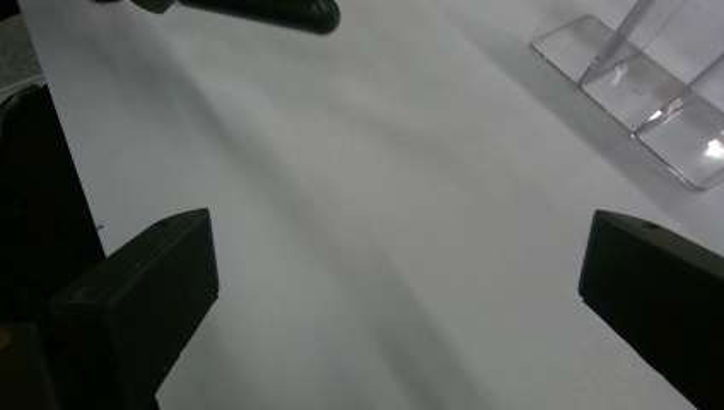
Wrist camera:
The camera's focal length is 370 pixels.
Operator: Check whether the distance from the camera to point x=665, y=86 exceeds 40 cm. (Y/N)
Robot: N
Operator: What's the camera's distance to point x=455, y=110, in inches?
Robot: 8.3
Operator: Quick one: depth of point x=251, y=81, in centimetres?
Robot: 22.0
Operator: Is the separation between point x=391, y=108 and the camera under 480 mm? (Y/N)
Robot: Y
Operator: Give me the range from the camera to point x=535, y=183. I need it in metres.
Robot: 0.191
